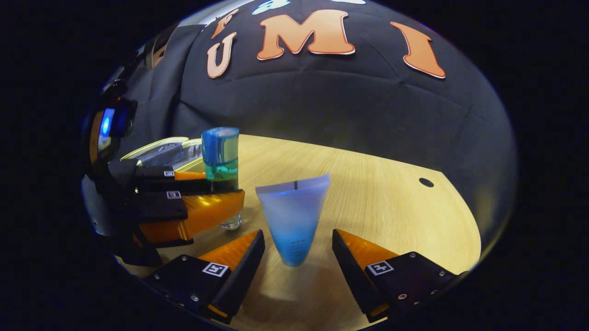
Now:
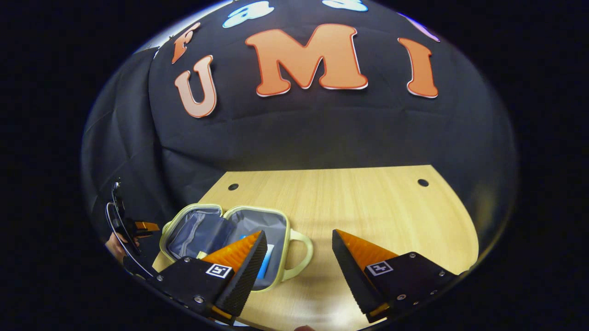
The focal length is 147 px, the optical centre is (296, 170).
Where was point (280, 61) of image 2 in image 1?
[279, 35]
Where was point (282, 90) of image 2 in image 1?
[276, 54]
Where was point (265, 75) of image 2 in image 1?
[266, 45]
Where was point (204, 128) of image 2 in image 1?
[215, 86]
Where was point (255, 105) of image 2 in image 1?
[255, 68]
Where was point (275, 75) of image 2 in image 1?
[273, 44]
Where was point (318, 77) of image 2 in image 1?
[307, 45]
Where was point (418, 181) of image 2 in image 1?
[422, 180]
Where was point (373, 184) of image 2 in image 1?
[352, 163]
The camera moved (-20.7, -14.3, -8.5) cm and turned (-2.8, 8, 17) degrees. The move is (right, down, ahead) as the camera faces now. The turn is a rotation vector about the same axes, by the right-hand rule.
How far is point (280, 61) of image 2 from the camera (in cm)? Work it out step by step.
Same point in image 1: (279, 35)
Lens distortion: too large to triangulate
Depth by eye ≈ 33.9 cm
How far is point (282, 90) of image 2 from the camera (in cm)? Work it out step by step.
Same point in image 1: (276, 54)
Lens distortion: too large to triangulate
Depth by eye ≈ 41.2 cm
